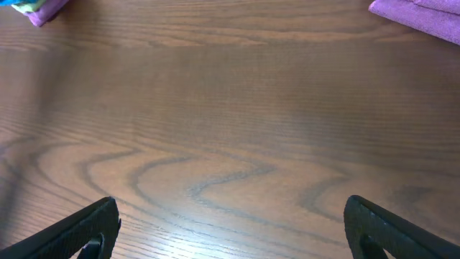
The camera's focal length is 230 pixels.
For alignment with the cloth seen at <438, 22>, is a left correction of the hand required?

No

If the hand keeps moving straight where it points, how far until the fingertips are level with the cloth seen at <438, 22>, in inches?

8.7

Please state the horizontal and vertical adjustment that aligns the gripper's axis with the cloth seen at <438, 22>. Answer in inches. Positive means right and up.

9.4, 2.8

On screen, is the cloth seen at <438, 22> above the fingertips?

Yes

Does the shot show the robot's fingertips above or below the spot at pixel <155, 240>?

Above

